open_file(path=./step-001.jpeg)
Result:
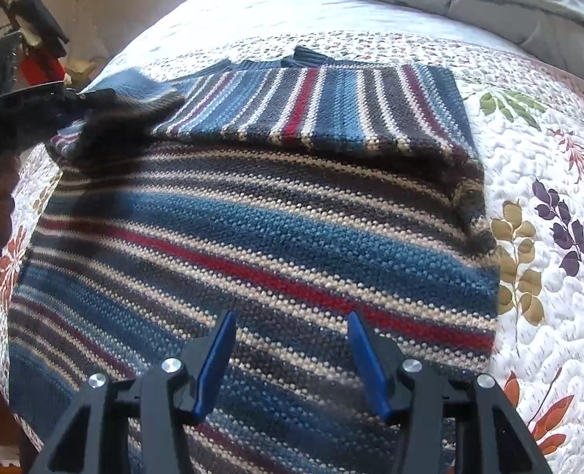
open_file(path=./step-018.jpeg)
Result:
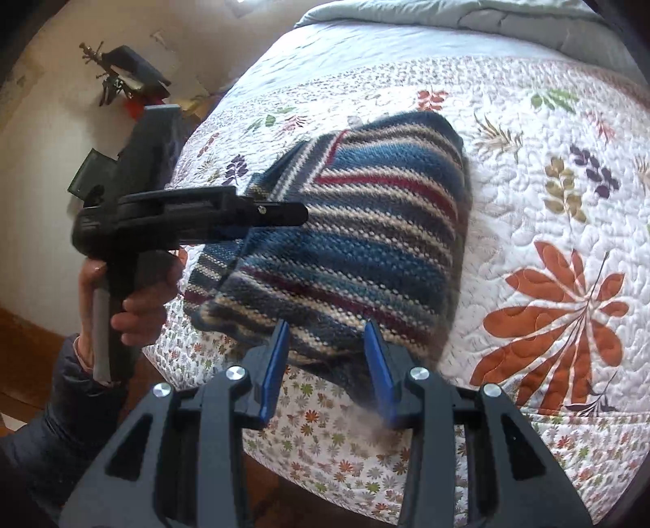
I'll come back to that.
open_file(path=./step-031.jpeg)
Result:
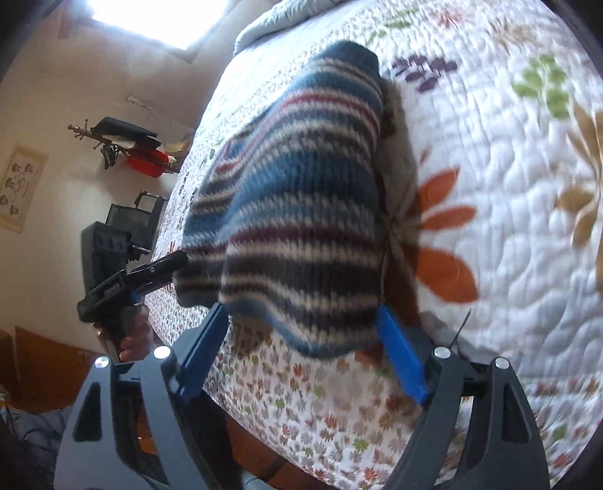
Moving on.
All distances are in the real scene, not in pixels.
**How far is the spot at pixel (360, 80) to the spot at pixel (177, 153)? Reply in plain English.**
It comes to 2.779 meters.

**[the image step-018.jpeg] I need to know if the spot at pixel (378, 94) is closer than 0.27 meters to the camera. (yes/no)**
no

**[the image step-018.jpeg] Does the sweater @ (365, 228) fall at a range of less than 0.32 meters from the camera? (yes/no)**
yes

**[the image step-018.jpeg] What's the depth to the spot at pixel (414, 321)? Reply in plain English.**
0.155 meters from the camera.

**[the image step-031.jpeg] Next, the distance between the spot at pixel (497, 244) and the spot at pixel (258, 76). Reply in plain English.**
Just about 0.841 meters.

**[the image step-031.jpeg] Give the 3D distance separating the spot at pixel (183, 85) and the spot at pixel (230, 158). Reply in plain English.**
Roughly 2.724 meters.

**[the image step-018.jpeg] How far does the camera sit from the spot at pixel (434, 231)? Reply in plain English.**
0.166 meters from the camera.

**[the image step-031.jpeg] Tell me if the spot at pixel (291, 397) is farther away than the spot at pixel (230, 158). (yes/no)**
no

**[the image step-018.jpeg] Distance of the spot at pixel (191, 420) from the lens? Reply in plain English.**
It's 0.062 meters away.

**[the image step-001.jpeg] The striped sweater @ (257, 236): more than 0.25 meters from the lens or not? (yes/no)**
no

